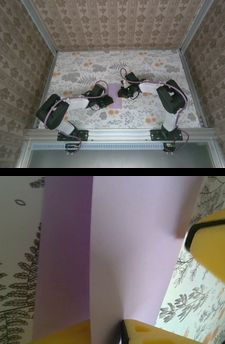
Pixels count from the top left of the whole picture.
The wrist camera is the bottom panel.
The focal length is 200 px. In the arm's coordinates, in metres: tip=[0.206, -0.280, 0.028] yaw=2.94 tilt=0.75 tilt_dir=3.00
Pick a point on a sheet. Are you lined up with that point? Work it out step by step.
Sheet: at (147, 209)
Where the gripper would land if lowered straight down: (112, 327)
Gap right in the image ≈ 0.032 m
Gap up in the image ≈ 0.049 m
Image right, in the arm's axes = (cos(yaw), sin(yaw)) = (cos(2.94), sin(2.94)) = (-0.980, 0.200)
Image up, in the arm's axes = (-sin(yaw), cos(yaw)) = (-0.200, -0.980)
Move = gap right × image right + gap up × image up = 0.032 × (-0.980, 0.200) + 0.049 × (-0.200, -0.980) = (-0.041, -0.042) m
Target = tip + move = (0.206, -0.280) + (-0.041, -0.042) = (0.165, -0.322) m
Length of the move = √((-0.041)² + (-0.042)²) = 0.059 m
Lined up (within 0.02 m)? 0.059 ≥ 0.02, so no
